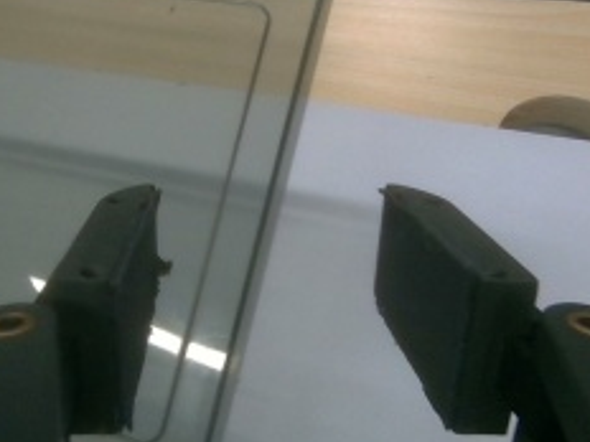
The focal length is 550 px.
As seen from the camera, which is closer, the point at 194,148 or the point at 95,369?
the point at 95,369

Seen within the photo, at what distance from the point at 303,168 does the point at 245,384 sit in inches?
3.14

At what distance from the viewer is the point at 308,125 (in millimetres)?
214

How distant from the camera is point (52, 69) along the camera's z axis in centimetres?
23.7

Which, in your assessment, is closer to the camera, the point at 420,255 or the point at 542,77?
the point at 420,255

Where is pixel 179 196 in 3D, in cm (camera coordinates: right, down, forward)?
(-4.3, -0.9, 20.0)

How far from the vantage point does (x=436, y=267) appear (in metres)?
0.087

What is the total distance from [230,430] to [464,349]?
4.01 inches

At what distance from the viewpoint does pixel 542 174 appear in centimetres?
19.8

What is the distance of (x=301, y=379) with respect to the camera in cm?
16.8

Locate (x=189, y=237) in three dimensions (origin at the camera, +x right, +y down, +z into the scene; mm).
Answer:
(-37, 6, 191)

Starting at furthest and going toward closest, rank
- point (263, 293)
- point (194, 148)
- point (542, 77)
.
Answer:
point (542, 77) → point (194, 148) → point (263, 293)

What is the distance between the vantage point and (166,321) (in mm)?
176

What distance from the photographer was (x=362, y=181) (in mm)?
201

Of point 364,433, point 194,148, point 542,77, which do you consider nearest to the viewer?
point 364,433

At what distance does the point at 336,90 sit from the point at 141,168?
0.318 feet

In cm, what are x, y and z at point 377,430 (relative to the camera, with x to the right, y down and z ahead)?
(2.2, 5.8, 16.1)

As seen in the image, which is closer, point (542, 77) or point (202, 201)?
point (202, 201)

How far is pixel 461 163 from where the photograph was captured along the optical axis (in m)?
0.202

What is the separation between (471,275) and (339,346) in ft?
0.330

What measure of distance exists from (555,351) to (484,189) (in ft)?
0.441

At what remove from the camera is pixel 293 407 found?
0.164m

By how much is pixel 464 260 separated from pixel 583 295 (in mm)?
117
